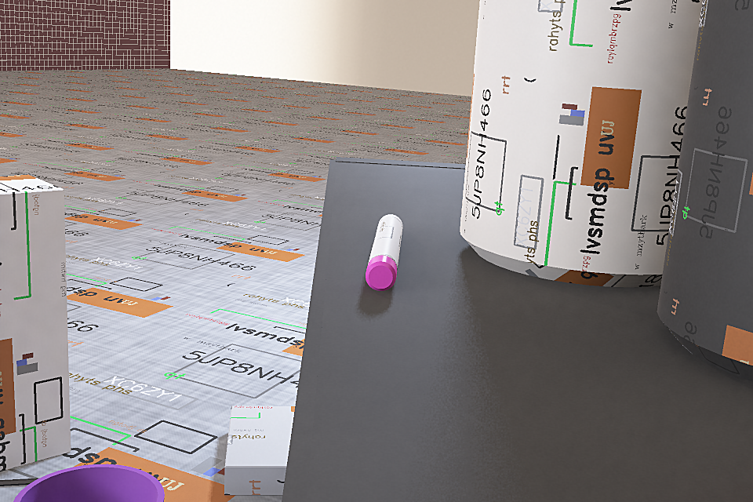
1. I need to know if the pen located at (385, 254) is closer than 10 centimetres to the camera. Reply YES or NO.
NO.
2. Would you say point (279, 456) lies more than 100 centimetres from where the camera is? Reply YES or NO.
NO.
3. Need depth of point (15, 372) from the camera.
~60.7 centimetres.
